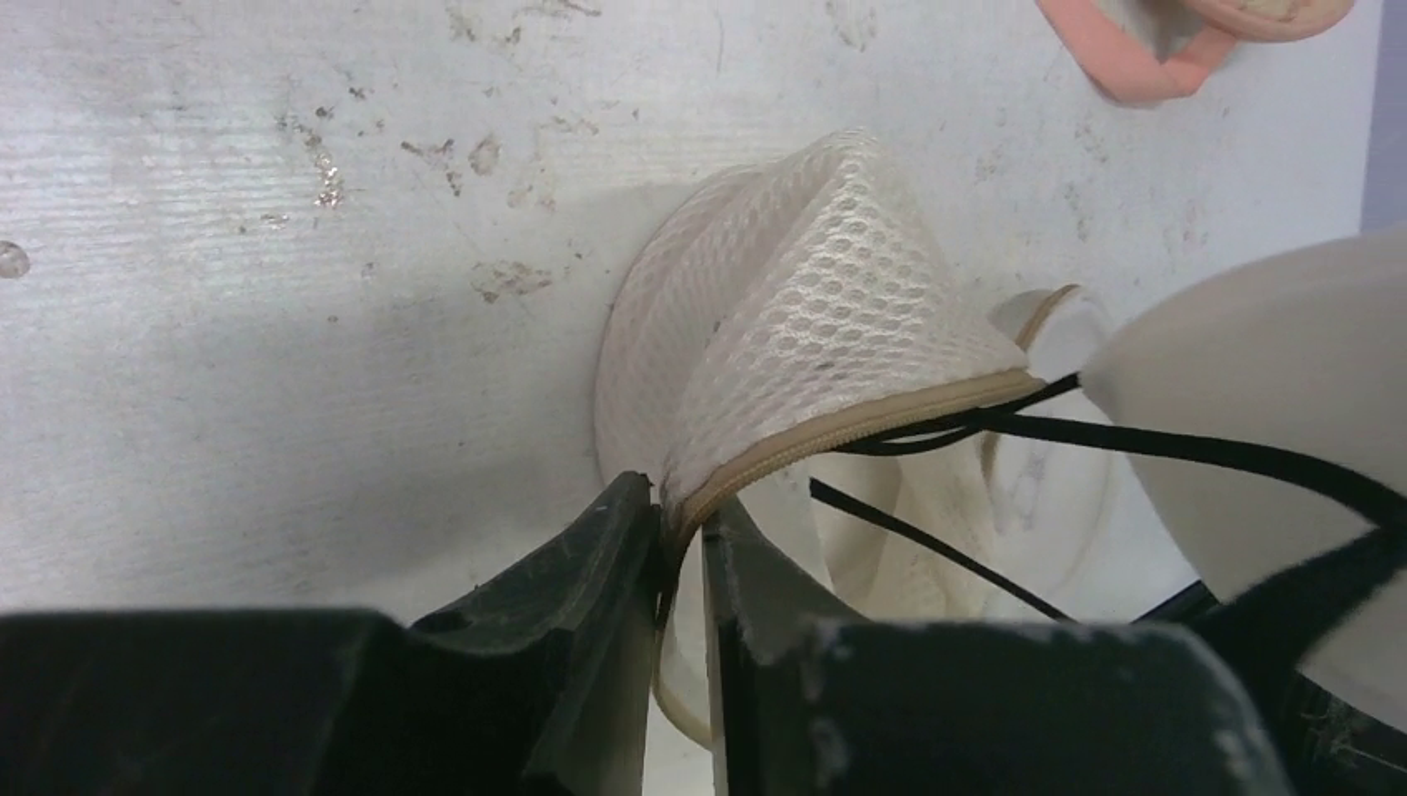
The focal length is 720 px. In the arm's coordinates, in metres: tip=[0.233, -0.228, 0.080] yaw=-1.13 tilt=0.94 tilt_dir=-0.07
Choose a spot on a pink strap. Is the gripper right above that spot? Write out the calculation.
Pink strap: pixel (1115, 58)
Where the gripper would land: (550, 444)
Gap right in the image ≈ 0.264 m
Gap up in the image ≈ 0.157 m
Image right, in the arm's axes = (cos(yaw), sin(yaw)) = (cos(-1.13), sin(-1.13)) = (0.427, -0.904)
Image up, in the arm's axes = (-sin(yaw), cos(yaw)) = (0.904, 0.427)
Move = gap right × image right + gap up × image up = 0.264 × (0.427, -0.904) + 0.157 × (0.904, 0.427) = (0.255, -0.172) m
New position = tip + move = (0.233, -0.228) + (0.255, -0.172) = (0.488, -0.400) m
Distance to move = √(0.255² + (-0.172)²) = 0.308 m
Lined up (within 0.02 m)? 0.308 ≥ 0.02, so no
